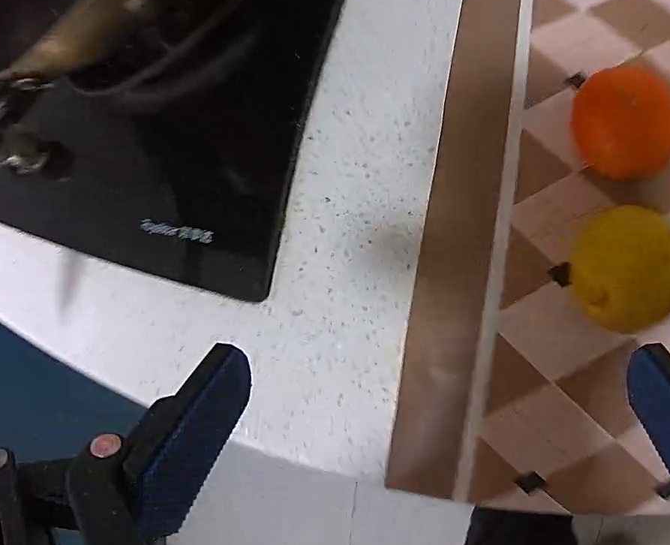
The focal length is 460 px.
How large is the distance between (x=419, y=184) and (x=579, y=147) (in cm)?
9.5

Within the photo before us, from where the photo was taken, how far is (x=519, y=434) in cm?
22.5

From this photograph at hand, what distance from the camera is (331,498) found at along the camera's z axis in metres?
1.068

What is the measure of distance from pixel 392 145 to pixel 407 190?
0.103 ft

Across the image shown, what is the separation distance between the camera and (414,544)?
3.211 feet

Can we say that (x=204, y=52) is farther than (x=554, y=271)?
Yes

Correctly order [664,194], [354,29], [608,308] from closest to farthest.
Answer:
[608,308], [664,194], [354,29]

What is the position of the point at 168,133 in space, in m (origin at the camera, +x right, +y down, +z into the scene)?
(-0.136, -0.103, 0.336)

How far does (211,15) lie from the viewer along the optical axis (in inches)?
11.30

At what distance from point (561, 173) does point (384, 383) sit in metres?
0.157

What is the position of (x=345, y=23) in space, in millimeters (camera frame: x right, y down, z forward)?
(1, -178, 299)

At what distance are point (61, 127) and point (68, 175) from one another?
0.064 m

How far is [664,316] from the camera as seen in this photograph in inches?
6.69

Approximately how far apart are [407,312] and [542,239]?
8.6cm

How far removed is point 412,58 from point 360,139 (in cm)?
6.6

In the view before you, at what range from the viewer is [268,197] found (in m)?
0.294

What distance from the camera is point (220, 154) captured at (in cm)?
31.3

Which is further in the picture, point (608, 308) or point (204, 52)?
point (204, 52)

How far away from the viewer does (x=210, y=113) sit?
32.2 cm

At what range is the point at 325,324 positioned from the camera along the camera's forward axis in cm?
27.3

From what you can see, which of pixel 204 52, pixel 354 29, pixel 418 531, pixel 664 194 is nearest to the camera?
pixel 664 194

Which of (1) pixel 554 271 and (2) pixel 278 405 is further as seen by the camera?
(2) pixel 278 405

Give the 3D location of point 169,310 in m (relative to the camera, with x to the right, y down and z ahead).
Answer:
(-0.120, 0.029, 0.318)
